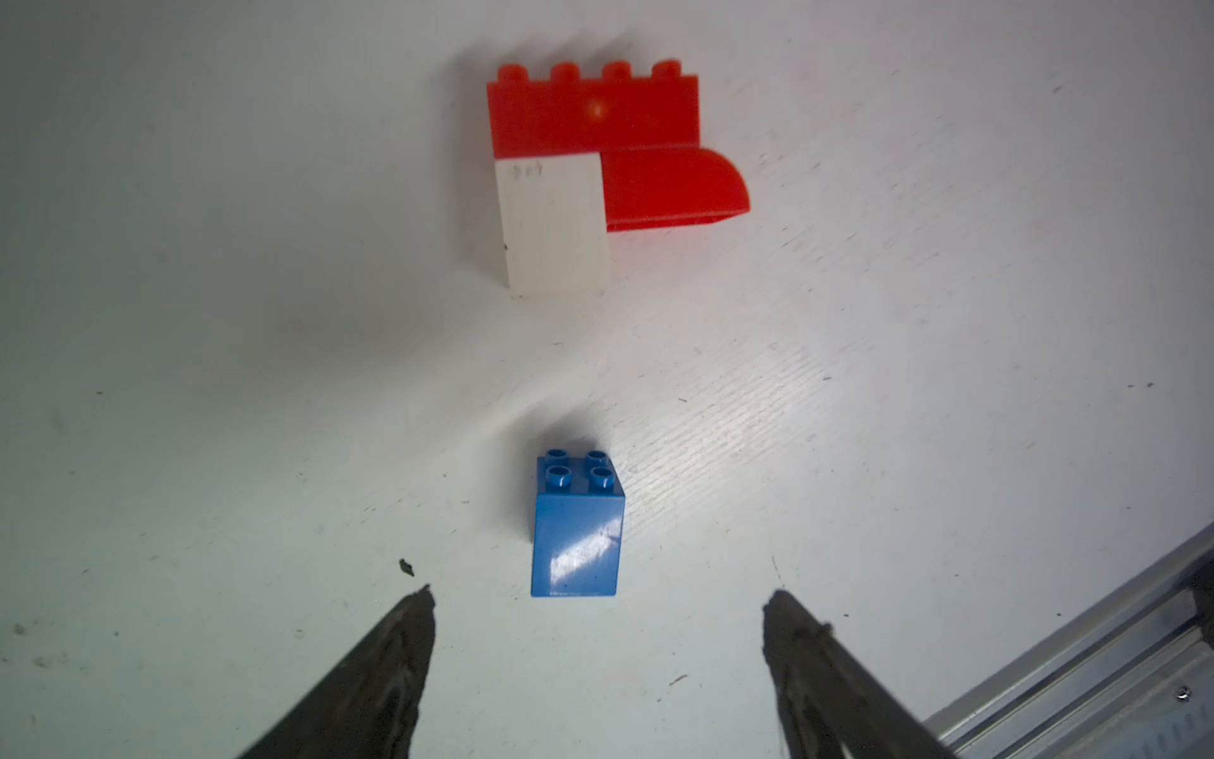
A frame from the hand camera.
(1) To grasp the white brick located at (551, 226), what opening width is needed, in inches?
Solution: 1.3
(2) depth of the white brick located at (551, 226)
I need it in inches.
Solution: 5.2
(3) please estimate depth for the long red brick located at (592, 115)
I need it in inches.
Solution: 5.0
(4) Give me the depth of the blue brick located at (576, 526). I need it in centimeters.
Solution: 14.9
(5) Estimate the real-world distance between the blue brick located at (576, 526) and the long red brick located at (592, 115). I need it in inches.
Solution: 4.9
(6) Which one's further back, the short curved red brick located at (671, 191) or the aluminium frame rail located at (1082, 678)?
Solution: aluminium frame rail
